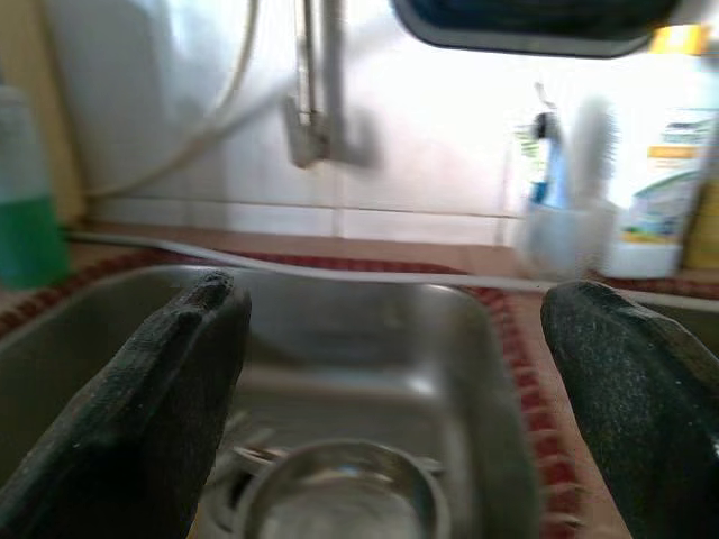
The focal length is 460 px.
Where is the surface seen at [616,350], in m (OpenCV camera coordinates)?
(0.043, 0.015, 0.075)

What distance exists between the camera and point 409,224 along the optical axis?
0.546 m

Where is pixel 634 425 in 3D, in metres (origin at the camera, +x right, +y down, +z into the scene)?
(0.043, 0.026, 0.070)

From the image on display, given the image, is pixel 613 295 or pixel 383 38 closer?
pixel 613 295

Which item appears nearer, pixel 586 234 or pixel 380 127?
pixel 586 234

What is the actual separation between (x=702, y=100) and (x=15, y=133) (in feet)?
1.937

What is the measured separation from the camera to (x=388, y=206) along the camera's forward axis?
0.541 meters

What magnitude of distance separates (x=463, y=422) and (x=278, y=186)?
33.7 centimetres

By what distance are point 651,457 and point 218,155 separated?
1.776 feet

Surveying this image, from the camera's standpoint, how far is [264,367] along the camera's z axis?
53.0 centimetres

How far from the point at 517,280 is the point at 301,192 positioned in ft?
0.884

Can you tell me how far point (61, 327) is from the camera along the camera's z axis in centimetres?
41.4

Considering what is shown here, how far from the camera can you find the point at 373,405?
499mm

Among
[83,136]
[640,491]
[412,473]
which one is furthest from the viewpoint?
[83,136]

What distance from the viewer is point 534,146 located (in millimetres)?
390

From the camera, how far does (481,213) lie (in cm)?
53.3

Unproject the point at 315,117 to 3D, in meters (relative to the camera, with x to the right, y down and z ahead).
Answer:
(-0.047, -0.155, 0.476)

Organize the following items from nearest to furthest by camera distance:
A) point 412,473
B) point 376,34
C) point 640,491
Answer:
point 640,491 → point 412,473 → point 376,34

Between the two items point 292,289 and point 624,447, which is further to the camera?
point 292,289

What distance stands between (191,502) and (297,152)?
41.1 centimetres

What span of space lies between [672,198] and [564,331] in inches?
16.64

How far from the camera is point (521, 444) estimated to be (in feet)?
0.904

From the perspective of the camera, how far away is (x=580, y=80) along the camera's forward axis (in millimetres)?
466
